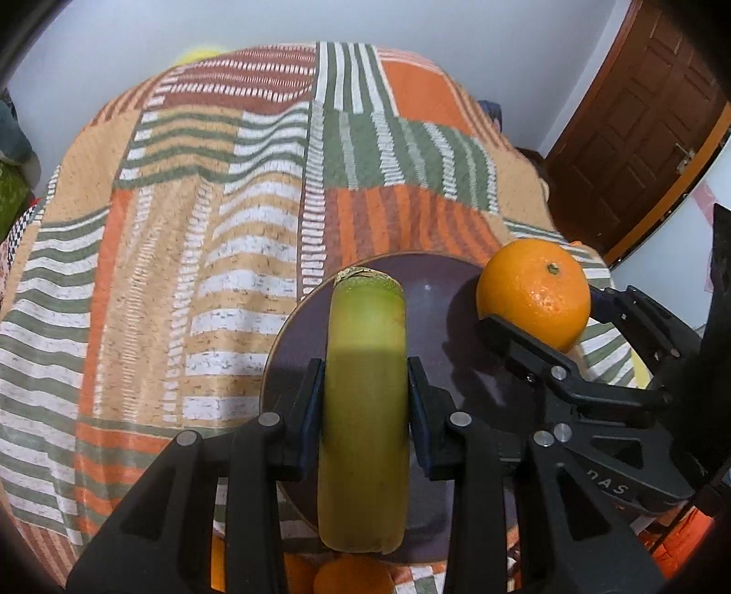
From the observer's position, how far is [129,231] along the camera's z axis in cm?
16.0

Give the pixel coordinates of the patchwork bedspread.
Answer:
(192, 238)

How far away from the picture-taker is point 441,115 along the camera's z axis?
1.008 ft

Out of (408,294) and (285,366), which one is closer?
(285,366)

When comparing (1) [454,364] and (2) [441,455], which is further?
(1) [454,364]

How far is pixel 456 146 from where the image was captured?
271 mm

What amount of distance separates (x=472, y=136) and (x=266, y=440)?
381 millimetres

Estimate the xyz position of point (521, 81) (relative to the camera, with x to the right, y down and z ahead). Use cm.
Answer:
(87.0, -119.8, 105.4)

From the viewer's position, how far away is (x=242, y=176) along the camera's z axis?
0.673 ft

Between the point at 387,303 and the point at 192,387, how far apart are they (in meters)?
0.115

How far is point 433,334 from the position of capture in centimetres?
16.9

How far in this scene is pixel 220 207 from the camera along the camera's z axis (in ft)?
0.636

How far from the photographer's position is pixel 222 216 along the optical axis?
0.614ft

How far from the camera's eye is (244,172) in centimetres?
20.7

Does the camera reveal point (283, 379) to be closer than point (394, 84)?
Yes

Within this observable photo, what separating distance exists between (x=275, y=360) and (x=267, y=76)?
13.11 inches

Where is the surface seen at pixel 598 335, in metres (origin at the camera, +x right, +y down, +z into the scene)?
(0.228, 0.040, 0.206)

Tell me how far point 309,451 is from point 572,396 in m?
0.093
